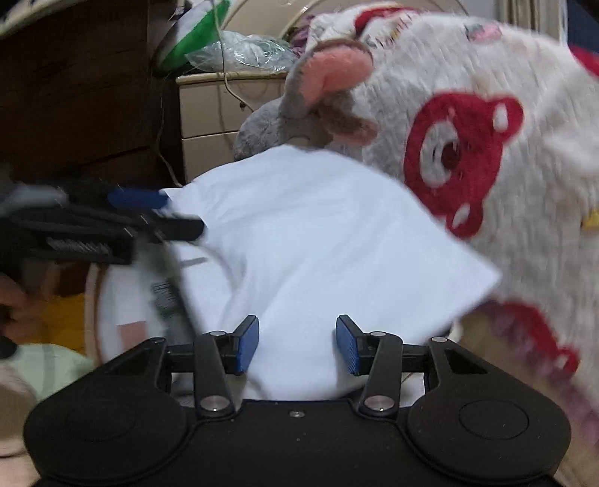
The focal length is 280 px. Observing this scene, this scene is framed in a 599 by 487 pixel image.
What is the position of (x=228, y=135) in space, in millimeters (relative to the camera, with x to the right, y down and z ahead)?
(-176, -324, 667)

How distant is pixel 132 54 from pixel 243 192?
12.55 inches

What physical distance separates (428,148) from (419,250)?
0.979 ft

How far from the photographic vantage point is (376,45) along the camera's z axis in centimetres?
44.4

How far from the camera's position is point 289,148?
15.35 inches

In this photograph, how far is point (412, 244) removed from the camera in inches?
8.38

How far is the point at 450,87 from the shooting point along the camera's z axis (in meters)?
0.336

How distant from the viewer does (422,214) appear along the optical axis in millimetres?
245

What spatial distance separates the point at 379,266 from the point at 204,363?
153mm

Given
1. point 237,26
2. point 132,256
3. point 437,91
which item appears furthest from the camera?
point 237,26

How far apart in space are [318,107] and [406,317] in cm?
34.7

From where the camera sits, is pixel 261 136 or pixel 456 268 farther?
pixel 261 136

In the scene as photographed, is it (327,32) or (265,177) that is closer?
(265,177)

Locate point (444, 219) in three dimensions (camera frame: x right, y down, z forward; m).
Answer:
(0.237, -0.063, 0.400)

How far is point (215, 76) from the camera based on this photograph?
21.98 inches

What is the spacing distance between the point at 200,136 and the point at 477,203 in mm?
634

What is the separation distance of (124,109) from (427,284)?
48.3cm

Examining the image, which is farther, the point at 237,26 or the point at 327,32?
the point at 237,26

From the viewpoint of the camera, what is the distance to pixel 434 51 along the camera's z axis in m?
0.345

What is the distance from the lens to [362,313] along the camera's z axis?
0.541 ft

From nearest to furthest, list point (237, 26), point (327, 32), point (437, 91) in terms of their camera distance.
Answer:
point (437, 91)
point (327, 32)
point (237, 26)

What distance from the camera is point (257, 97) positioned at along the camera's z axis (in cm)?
63.7

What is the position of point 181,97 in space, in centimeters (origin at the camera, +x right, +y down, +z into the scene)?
(-27.7, -38.9, 55.3)
